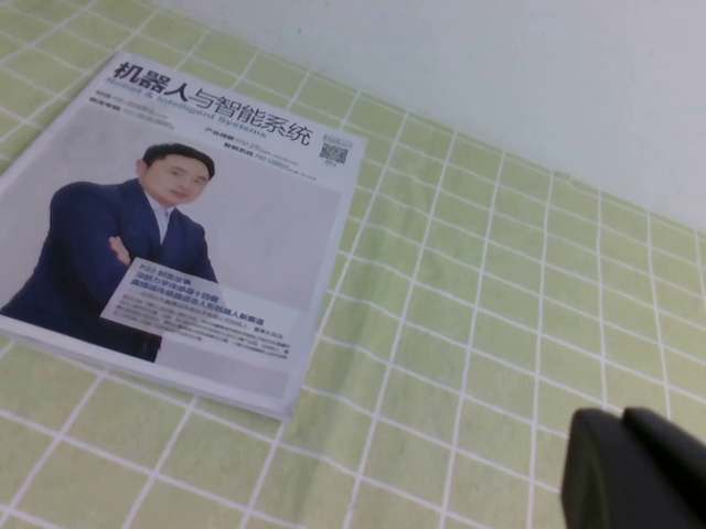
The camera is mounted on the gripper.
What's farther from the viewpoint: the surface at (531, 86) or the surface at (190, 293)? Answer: the surface at (531, 86)
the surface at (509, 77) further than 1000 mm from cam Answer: no
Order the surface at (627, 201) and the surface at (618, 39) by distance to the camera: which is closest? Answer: the surface at (618, 39)
